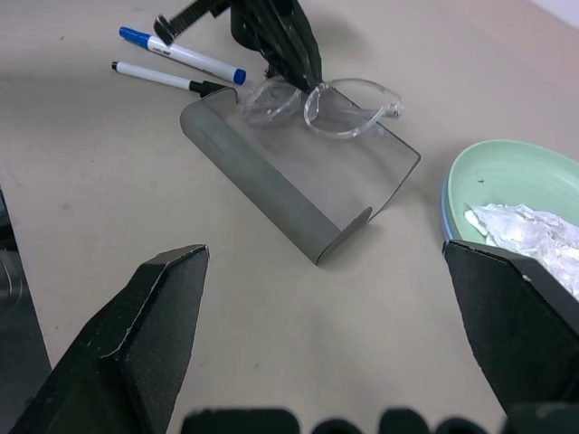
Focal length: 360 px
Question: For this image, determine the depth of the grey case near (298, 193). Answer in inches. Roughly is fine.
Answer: Approximately 9 in

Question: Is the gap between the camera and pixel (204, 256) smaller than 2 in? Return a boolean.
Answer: False

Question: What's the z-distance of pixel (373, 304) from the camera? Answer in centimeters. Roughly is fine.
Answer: Approximately 23 cm

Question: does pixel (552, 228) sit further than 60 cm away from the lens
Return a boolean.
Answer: False

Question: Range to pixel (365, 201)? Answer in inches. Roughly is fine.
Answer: Approximately 11 in

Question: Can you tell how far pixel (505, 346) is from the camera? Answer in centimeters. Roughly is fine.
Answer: Approximately 7 cm

